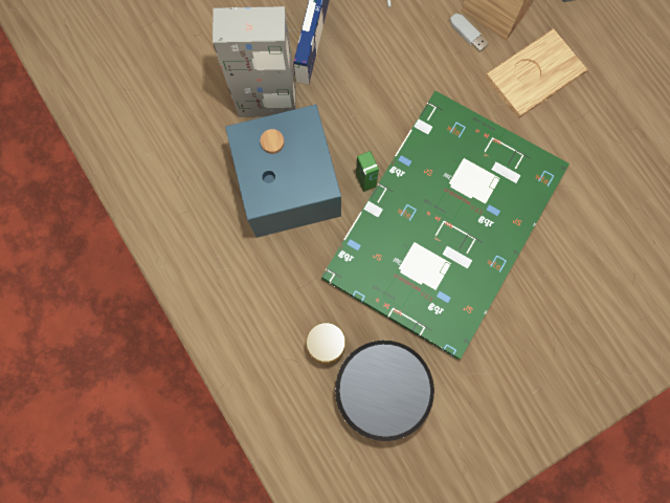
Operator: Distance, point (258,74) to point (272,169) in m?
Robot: roughly 0.08 meters
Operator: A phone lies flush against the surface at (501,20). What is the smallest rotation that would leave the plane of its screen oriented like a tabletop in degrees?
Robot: roughly 90 deg
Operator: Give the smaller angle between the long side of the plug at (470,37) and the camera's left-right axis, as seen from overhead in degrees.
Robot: roughly 49 deg
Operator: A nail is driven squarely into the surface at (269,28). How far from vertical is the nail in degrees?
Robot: roughly 0 deg
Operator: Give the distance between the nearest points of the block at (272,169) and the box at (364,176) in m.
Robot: roughly 0.02 meters
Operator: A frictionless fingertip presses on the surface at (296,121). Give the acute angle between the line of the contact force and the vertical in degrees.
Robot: roughly 0 deg
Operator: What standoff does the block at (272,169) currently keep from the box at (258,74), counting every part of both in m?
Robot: roughly 0.02 meters
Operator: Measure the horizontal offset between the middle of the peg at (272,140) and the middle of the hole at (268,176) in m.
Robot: roughly 0.03 meters
